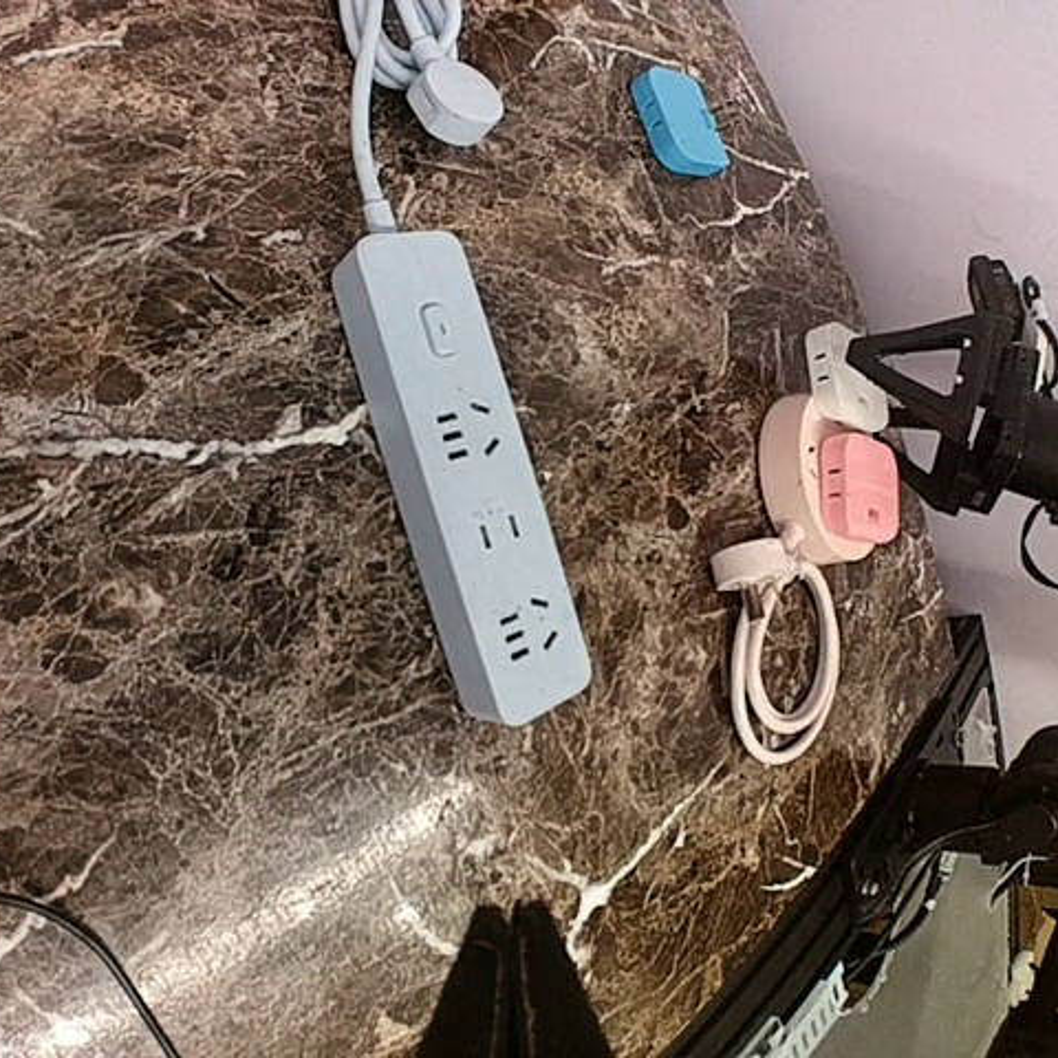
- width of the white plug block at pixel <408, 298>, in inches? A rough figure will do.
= 2
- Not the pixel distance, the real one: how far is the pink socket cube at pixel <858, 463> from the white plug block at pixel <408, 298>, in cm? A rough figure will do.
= 27
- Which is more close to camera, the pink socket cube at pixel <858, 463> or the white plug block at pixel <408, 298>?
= white plug block
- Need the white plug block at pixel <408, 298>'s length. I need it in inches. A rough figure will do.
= 7
